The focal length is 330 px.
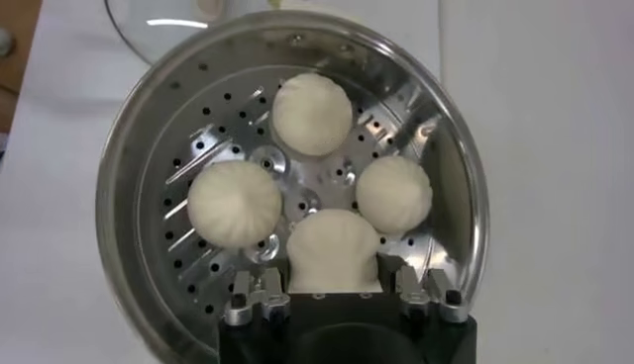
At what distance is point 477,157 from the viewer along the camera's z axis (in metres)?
0.29

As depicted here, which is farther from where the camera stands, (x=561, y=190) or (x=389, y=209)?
(x=561, y=190)

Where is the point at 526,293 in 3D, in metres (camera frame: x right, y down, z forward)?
(0.333, 0.169, 0.520)

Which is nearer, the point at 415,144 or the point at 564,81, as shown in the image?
the point at 415,144

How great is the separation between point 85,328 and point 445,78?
2.087 feet

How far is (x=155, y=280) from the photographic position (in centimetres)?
25.8

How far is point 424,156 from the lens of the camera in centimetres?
32.2

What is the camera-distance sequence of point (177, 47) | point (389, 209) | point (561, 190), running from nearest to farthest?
1. point (177, 47)
2. point (389, 209)
3. point (561, 190)

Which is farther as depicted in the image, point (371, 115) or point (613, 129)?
point (613, 129)

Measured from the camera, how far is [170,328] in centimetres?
23.8

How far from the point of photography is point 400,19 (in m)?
0.57

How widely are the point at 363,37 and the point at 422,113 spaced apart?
0.09 m

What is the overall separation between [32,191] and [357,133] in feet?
1.27

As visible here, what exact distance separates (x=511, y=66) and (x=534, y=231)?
30.1cm

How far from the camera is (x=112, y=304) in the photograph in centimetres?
38.3

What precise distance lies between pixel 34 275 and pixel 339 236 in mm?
372

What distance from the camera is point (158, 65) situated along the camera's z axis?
225mm

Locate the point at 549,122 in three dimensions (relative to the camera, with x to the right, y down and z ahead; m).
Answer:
(0.420, -0.121, 0.590)

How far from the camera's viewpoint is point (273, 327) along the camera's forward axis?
14.1cm

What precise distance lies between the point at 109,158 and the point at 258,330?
0.494ft

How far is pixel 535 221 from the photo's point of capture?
549 millimetres

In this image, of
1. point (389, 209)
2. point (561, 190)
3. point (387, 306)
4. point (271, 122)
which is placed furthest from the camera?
point (561, 190)

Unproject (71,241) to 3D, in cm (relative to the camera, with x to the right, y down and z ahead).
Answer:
(-29.4, 6.4, 38.4)
